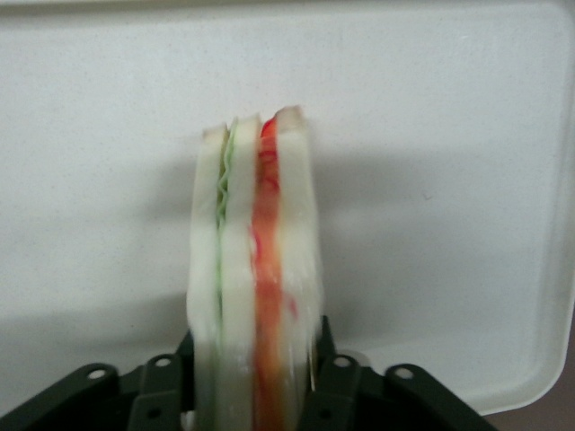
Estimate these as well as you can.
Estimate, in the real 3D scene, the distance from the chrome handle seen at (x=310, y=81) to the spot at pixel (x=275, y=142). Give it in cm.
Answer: Not in view
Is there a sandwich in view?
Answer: Yes
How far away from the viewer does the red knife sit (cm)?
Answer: No red knife in view
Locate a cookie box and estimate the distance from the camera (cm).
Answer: Can't see any cookie box
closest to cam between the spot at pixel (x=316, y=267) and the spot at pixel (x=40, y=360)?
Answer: spot at pixel (x=316, y=267)
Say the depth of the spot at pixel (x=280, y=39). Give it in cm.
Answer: 17
